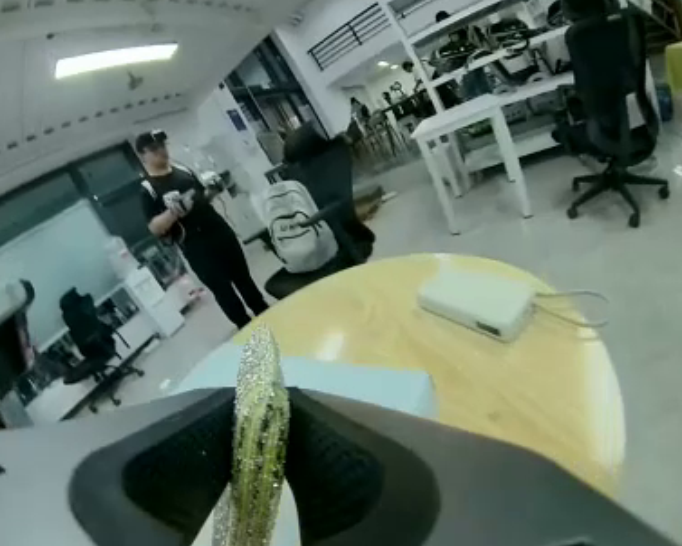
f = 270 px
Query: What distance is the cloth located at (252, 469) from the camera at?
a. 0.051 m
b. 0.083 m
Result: b. 0.083 m
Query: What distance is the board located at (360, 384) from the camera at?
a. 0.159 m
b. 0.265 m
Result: b. 0.265 m
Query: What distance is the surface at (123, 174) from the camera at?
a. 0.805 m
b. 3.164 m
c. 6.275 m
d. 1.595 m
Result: b. 3.164 m
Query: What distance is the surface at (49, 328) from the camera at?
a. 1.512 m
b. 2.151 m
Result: b. 2.151 m
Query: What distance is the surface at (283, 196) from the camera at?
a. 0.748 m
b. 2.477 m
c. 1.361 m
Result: c. 1.361 m
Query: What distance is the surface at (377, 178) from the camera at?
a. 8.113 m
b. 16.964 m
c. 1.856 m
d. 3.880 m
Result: d. 3.880 m
